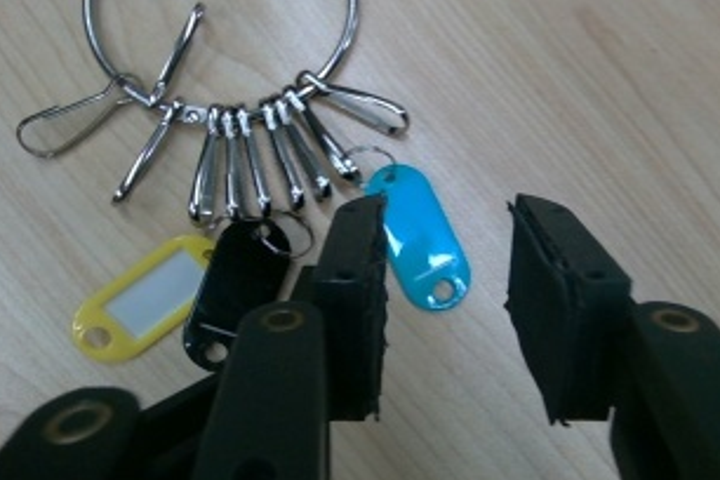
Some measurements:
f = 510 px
Would you mind estimating how wide the yellow tag seen at 137,307 is (centimetres)? Just the number. 2.2
Tell me the distance from the viewpoint to the blue tag seen at 429,262. Give it in centimetres. Just the number. 15.9
How long is the yellow tag seen at 137,307 in actual size (centimetres)? Just the number. 4.4
